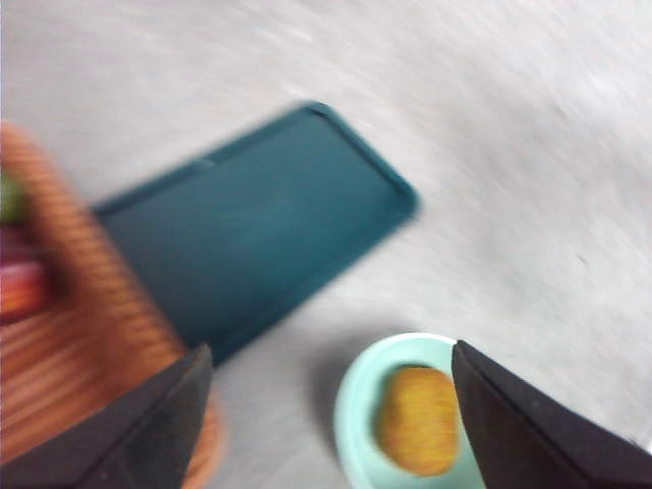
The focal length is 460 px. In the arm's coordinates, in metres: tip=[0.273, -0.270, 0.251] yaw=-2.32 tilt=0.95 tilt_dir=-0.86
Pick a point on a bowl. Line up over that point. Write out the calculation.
Bowl: pixel (368, 468)
Spot straight below the gripper: (284, 475)
Gap right in the image ≈ 0.058 m
Gap up in the image ≈ 0.006 m
Image right, in the arm's axes = (cos(yaw), sin(yaw)) = (cos(-2.32), sin(-2.32)) = (-0.681, -0.732)
Image up, in the arm's axes = (-sin(yaw), cos(yaw)) = (0.732, -0.681)
Move = gap right × image right + gap up × image up = 0.058 × (-0.681, -0.732) + 0.006 × (0.732, -0.681) = (-0.035, -0.047) m
Goal = tip + move = (0.273, -0.270) + (-0.035, -0.047) = (0.238, -0.317) m
Length of the move = √((-0.035)² + (-0.047)²) = 0.059 m
Lined up to begin with (within 0.02 m)? 0.059 ≥ 0.02, so no
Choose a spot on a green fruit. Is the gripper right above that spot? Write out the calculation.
Green fruit: pixel (12, 196)
Spot straight below the gripper: (284, 475)
Gap right in the image ≈ -0.193 m
Gap up in the image ≈ 0.154 m
Image right, in the arm's axes = (cos(yaw), sin(yaw)) = (cos(-2.32), sin(-2.32)) = (-0.681, -0.732)
Image up, in the arm's axes = (-sin(yaw), cos(yaw)) = (0.732, -0.681)
Move = gap right × image right + gap up × image up = -0.193 × (-0.681, -0.732) + 0.154 × (0.732, -0.681) = (0.244, 0.036) m
Goal = tip + move = (0.273, -0.270) + (0.244, 0.036) = (0.517, -0.234) m
Length of the move = √(0.244² + 0.036²) = 0.247 m
Lined up (within 0.02 m)? 0.247 ≥ 0.02, so no
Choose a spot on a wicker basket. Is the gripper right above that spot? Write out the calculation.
Wicker basket: pixel (100, 340)
Spot straight below the gripper: (284, 475)
Gap right in the image ≈ -0.130 m
Gap up in the image ≈ 0.076 m
Image right, in the arm's axes = (cos(yaw), sin(yaw)) = (cos(-2.32), sin(-2.32)) = (-0.681, -0.732)
Image up, in the arm's axes = (-sin(yaw), cos(yaw)) = (0.732, -0.681)
Move = gap right × image right + gap up × image up = -0.130 × (-0.681, -0.732) + 0.076 × (0.732, -0.681) = (0.144, 0.043) m
Goal = tip + move = (0.273, -0.270) + (0.144, 0.043) = (0.417, -0.227) m
Length of the move = √(0.144² + 0.043²) = 0.150 m
Lined up (within 0.02 m)? 0.150 ≥ 0.02, so no
